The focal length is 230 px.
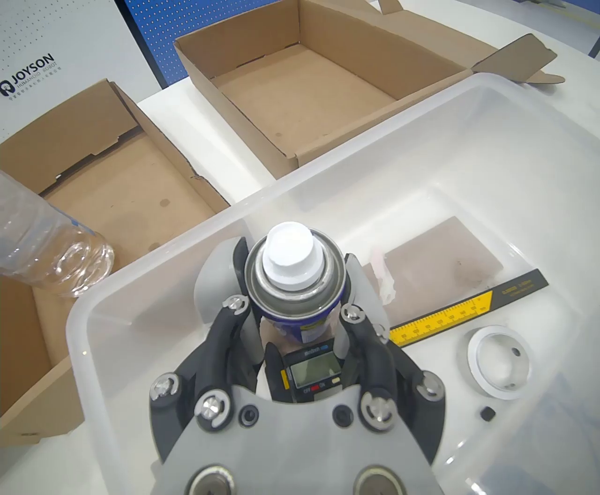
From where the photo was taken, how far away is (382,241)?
206mm

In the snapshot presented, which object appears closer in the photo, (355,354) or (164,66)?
(355,354)

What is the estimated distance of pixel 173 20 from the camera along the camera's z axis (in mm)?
1499

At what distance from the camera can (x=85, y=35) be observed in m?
1.27

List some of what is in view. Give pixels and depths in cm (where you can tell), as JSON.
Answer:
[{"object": "spray can", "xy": [287, 255], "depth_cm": 9.1}, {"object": "caliper", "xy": [468, 306], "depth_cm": 16.6}, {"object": "metal ring", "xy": [499, 363]}]

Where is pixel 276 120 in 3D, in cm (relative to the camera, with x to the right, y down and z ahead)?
(-2.6, -18.3, 29.4)

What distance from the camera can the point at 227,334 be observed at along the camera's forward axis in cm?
8.5

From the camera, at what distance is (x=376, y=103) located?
0.29 metres

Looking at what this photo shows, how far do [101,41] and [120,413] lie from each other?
234.2cm

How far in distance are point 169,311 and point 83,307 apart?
0.152 feet

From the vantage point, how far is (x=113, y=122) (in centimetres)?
27.8

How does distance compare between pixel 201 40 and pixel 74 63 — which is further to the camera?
pixel 74 63

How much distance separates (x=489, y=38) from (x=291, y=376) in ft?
2.10

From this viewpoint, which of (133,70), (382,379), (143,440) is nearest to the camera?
(382,379)

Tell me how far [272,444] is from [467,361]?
172 millimetres

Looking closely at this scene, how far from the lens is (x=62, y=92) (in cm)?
139.6

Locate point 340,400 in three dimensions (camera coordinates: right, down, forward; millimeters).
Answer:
(13, 40, 63)

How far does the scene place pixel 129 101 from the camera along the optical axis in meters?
0.26
